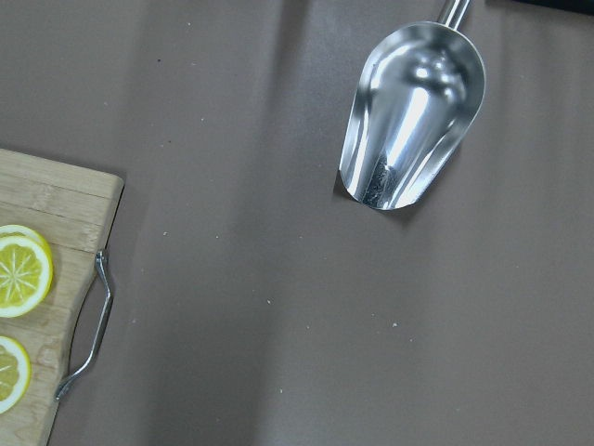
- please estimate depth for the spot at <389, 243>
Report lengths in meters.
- 0.355 metres.
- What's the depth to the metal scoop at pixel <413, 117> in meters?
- 0.344 metres.
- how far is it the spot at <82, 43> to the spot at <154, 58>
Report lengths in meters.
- 0.067 metres.
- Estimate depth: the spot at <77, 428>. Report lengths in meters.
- 0.331 metres.
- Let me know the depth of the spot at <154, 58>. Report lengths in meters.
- 0.380 metres.
